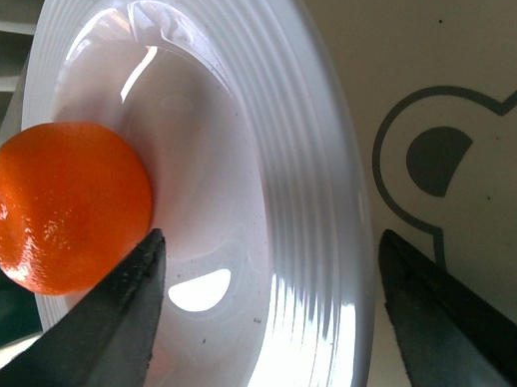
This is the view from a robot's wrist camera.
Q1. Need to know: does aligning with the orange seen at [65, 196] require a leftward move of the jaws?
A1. Yes.

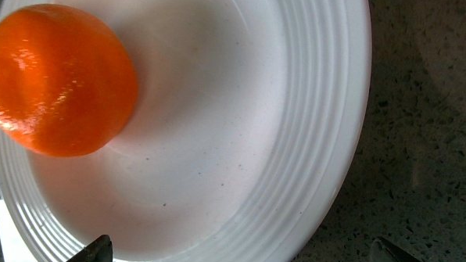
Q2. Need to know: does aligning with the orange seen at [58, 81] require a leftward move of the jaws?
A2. Yes.

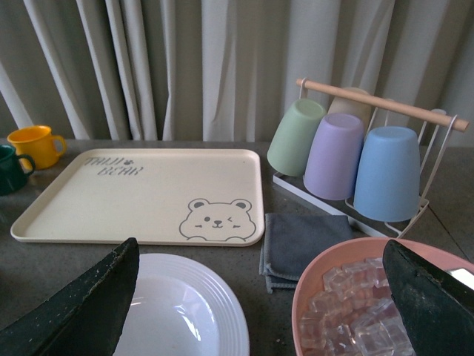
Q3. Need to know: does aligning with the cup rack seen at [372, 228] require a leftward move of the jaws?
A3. No.

